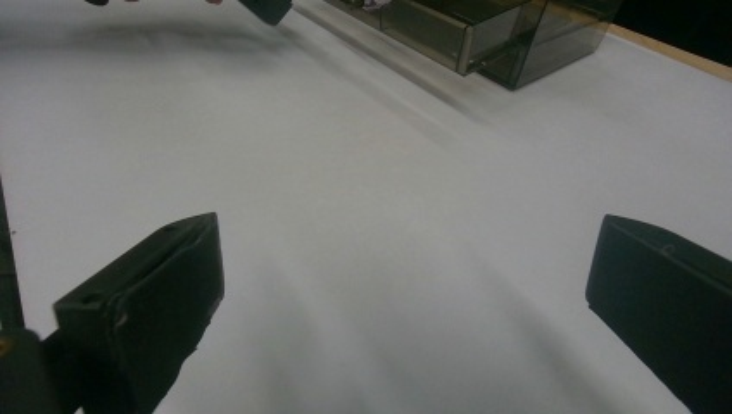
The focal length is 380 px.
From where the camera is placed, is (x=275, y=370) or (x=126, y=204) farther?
(x=126, y=204)

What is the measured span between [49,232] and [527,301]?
22.0cm

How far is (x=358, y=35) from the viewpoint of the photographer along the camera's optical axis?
1.099 feet

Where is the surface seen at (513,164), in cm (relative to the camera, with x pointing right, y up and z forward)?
(8.9, 2.5, 22.6)

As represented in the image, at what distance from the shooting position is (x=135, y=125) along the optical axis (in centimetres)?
23.0

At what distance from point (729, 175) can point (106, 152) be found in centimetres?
37.5

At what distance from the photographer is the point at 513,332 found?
153mm

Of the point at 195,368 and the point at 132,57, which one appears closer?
the point at 195,368

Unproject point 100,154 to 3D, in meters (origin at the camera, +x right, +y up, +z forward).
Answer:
(-0.150, 0.030, 0.211)

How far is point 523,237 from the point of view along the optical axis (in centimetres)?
18.8

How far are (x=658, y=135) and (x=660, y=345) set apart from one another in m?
0.25

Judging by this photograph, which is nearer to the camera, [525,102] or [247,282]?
[247,282]

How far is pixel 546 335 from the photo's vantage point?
153mm

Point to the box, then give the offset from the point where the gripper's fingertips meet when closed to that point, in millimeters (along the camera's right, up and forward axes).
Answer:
(508, 33), offset (85, 121, 134)

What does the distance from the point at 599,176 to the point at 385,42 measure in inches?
8.09

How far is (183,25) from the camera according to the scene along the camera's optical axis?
12.98 inches

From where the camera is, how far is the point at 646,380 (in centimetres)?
14.3

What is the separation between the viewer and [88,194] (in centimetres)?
19.0
